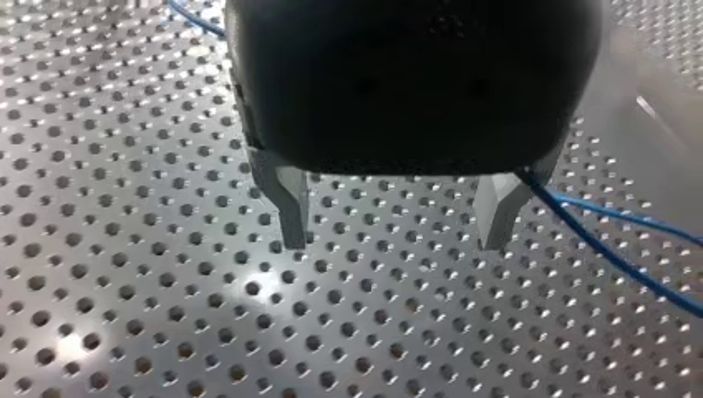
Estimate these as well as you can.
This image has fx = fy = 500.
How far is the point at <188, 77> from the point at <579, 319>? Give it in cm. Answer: 29.6 cm
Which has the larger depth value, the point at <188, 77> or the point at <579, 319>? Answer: The point at <188, 77>
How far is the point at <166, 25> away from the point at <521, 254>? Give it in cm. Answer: 29.8 cm
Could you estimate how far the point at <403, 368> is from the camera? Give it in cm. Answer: 26.2 cm
